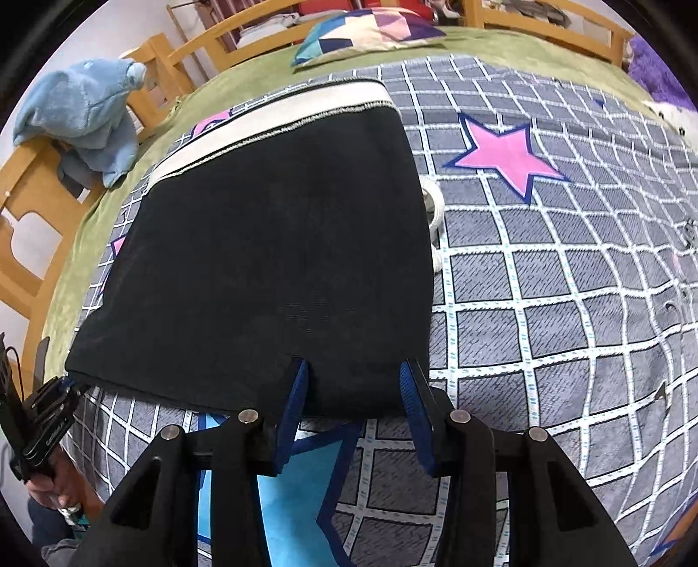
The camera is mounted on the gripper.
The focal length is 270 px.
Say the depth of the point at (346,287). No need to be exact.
The depth is 13 centimetres.
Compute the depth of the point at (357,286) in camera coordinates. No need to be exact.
It's 13 centimetres away.
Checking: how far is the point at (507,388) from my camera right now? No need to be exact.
About 12 centimetres.
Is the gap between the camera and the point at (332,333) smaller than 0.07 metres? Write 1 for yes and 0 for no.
0
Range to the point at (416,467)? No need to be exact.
It's about 11 centimetres away.
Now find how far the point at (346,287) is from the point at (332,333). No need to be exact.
Straight line: 2 centimetres.
